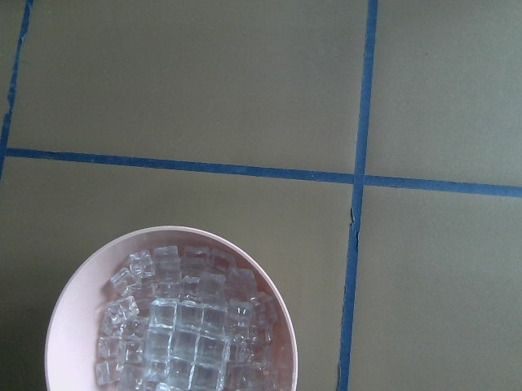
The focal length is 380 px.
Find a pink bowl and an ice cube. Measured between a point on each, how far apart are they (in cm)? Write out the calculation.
Pink bowl: at (71, 341), depth ≈ 32.5 cm
Ice cube: at (106, 370), depth ≈ 34.4 cm
Gap in the image plane ≈ 4.0 cm
Depth gap = 34.4 - 32.5 = 1.9 cm
Straight-line distance = √(gap in the image plane² + depth gap²) = √(4.0² + 1.9²) = 4.4 cm
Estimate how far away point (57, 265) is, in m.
0.414
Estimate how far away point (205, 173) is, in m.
0.404
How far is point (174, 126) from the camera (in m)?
0.414
